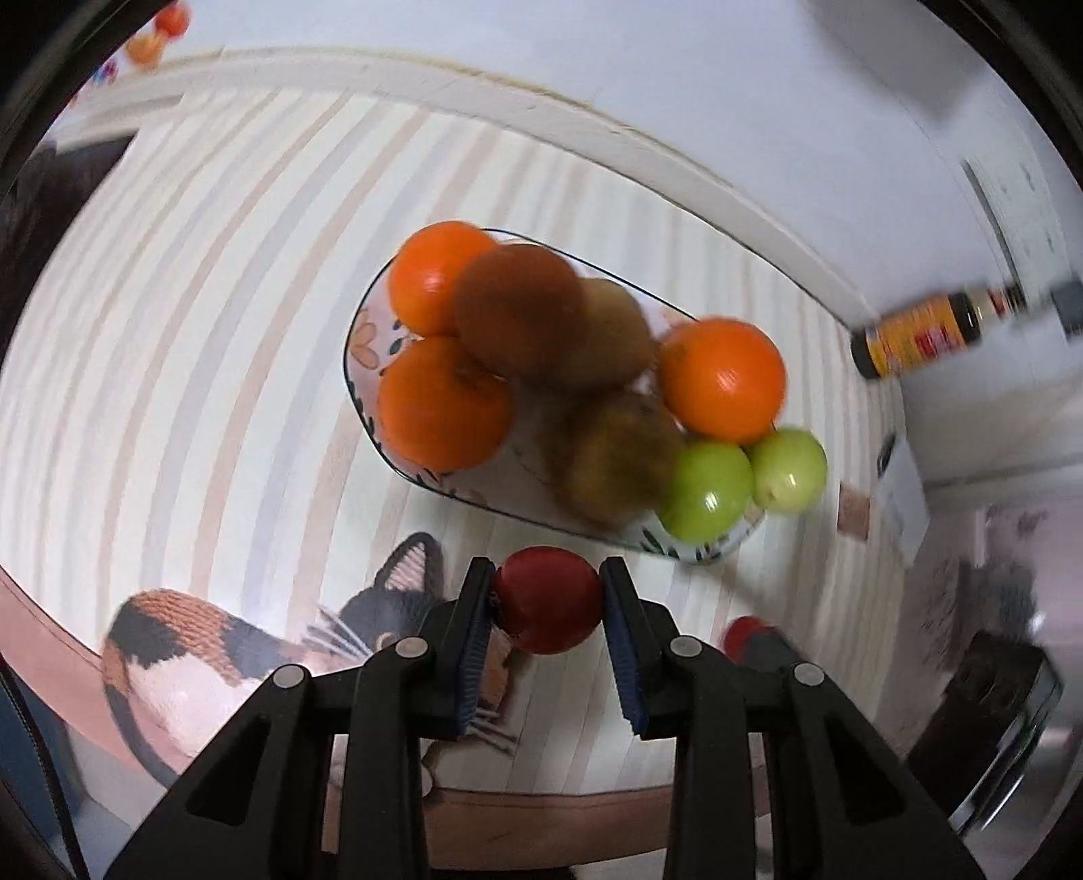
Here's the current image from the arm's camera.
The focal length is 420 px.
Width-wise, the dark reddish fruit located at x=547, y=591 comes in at 1.1 inches.
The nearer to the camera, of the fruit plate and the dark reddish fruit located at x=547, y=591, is the dark reddish fruit.
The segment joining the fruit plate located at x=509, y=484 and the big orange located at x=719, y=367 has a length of 4.9 inches.
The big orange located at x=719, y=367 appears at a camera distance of 7.8 inches.
